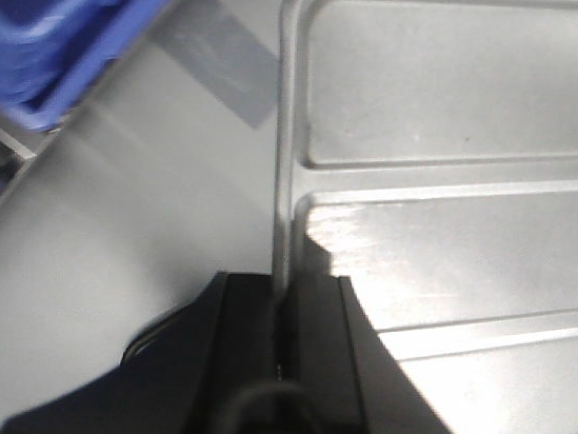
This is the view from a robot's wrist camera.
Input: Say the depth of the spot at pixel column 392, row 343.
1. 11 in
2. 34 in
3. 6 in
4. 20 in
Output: 3
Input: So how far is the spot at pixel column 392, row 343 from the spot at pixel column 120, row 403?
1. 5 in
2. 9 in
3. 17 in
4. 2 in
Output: 1
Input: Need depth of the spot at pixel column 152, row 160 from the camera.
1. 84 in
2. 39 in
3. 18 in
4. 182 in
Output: 2
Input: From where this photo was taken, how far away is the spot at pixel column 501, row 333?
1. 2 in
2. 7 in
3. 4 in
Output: 2
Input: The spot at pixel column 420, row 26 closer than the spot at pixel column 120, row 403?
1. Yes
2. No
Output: 2
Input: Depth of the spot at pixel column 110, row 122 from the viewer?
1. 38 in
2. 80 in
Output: 1
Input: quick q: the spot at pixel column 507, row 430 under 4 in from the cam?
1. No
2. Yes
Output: 1
